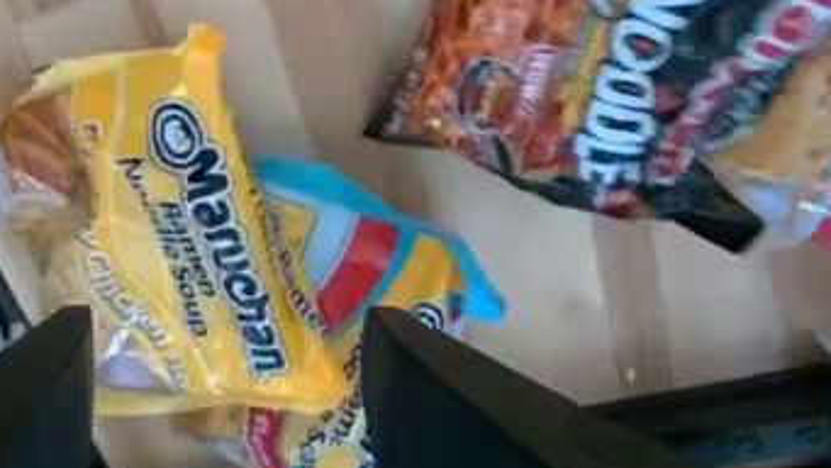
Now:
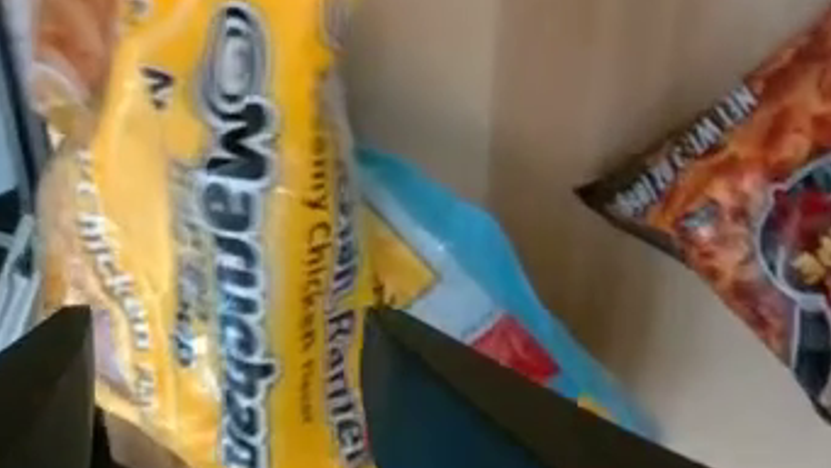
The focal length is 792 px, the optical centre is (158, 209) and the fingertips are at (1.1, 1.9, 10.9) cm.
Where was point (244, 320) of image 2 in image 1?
[243, 274]
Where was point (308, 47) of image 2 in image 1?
[223, 107]
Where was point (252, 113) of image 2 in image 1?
[202, 156]
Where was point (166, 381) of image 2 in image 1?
[193, 354]
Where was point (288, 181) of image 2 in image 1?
[238, 184]
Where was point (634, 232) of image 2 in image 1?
[402, 141]
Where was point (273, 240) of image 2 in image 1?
[243, 219]
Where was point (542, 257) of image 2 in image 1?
[364, 175]
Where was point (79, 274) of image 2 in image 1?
[102, 317]
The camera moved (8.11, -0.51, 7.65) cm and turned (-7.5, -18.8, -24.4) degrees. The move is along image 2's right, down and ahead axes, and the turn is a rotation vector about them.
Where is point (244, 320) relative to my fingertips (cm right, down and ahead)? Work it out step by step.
In image 1: (243, 274)
Lens distortion: small
Corrected for the turn = (243, 274) rotated by (7.5, 18.8, 24.4) degrees = (500, 263)
Shift in x = 500 - 244 = 256 px
Pixels from centre = 500 - 158 = 342 px
Depth = (focal length × move right - pixels from centre × move ahead) / shift = (792 × 8.11 - 342 × 7.65) / 256 = (6423.12 - 2616.3) / 256 = 3806.82 / 256 = 14.9 cm
Right of the camera = (x - centre x) × depth / focal length = (244 - 158) × 14.9 / 792 = 1.6 cm
Down from the camera = (y - centre y) × depth / focal length = (320 - 209) × 14.9 / 792 = 2.1 cm
Offset = (right, down, depth) - fingertips = (1.6, 2.1, 14.9) - (1.1, 1.9, 10.9) = (0.5, 0.2, 4.0) cm
Between the fingers? no
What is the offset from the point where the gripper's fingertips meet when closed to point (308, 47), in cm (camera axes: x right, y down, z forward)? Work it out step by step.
In image 1: (223, 107)
Lens distortion: small
Corrected for the turn = (223, 107) rotated by (7.5, 18.8, 24.4) degrees = (566, 87)
Shift in x = 566 - 308 = 258 px
Pixels from centre = 566 - 158 = 408 px
Depth = (focal length × move right - pixels from centre × move ahead) / shift = (792 × 8.11 - 408 × 7.65) / 258 = (6423.12 - 3121.2) / 258 = 3301.92 / 258 = 12.8 cm
Right of the camera = (x - centre x) × depth / focal length = (308 - 158) × 12.8 / 792 = 2.4 cm
Down from the camera = (y - centre y) × depth / focal length = (47 - 209) × 12.8 / 792 = -2.6 cm
Offset = (right, down, depth) - fingertips = (2.4, -2.6, 12.8) - (1.1, 1.9, 10.9) = (1.3, -4.5, 1.9) cm
Between the fingers? no
